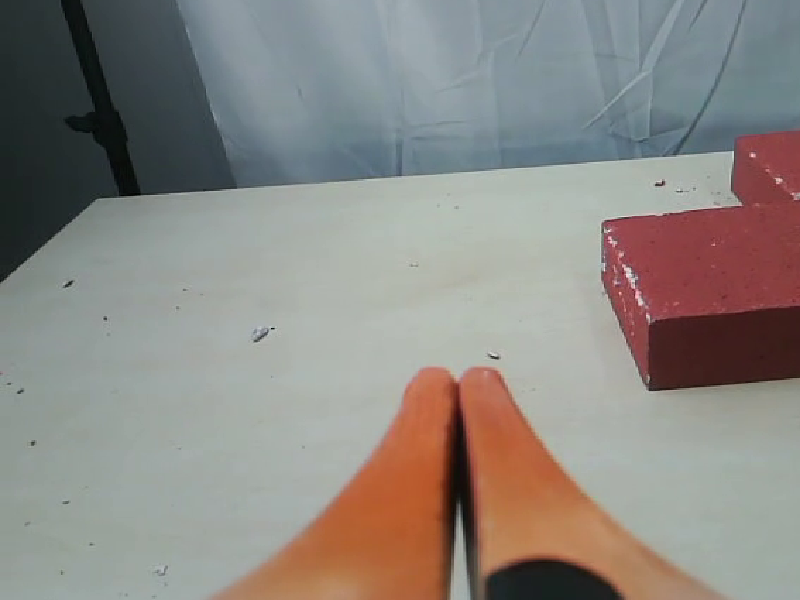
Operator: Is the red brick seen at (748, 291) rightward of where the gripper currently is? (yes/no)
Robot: Yes
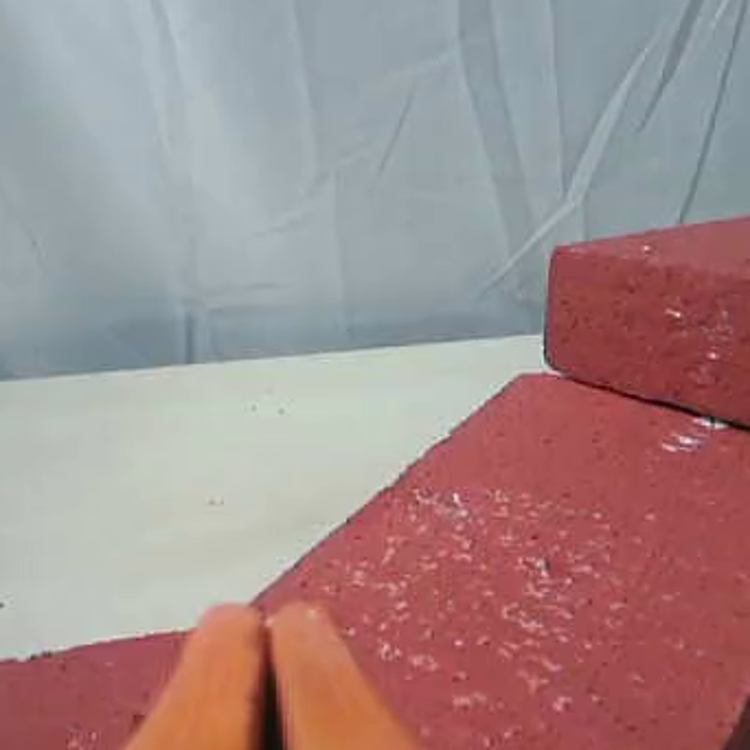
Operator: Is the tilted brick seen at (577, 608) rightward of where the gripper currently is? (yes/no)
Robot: Yes
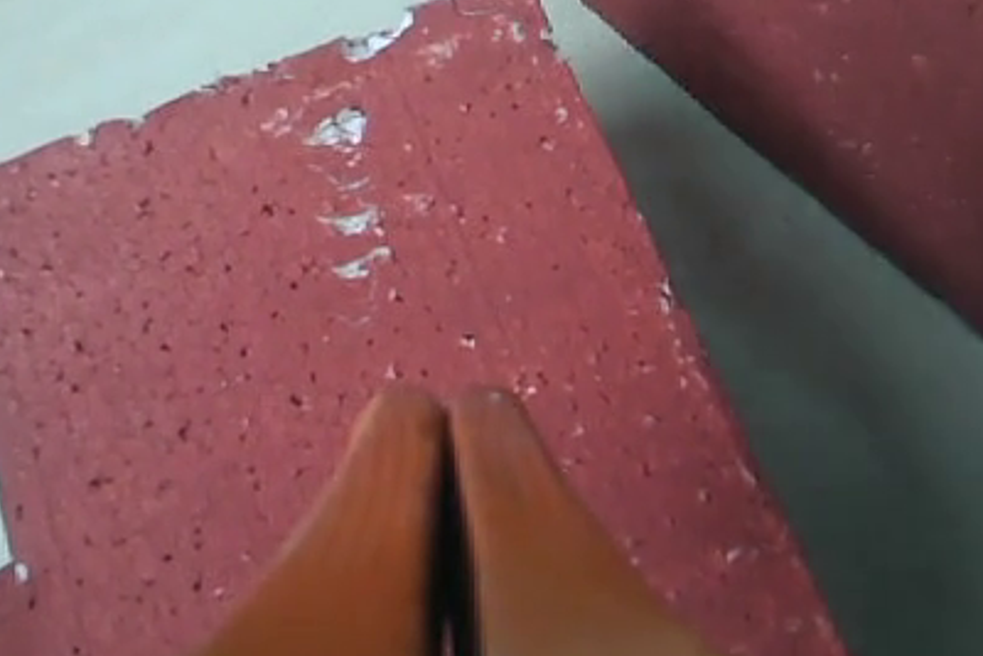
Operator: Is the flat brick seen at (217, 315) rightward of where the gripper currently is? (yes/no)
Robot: No
